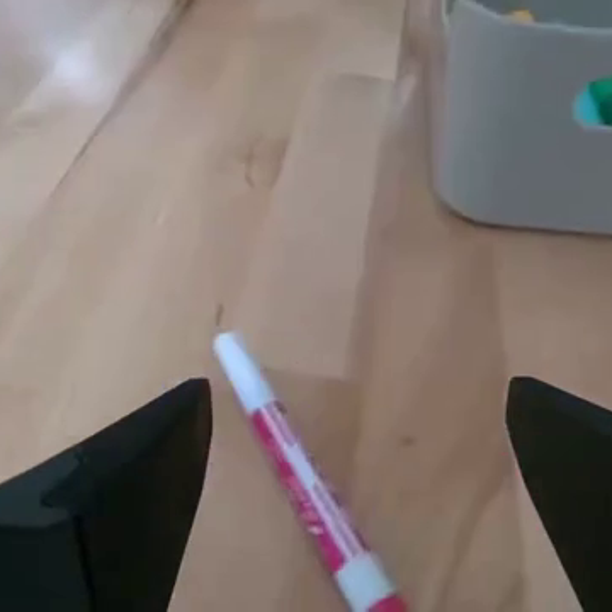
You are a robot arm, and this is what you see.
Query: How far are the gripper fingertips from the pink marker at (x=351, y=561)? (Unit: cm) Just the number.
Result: 4.9
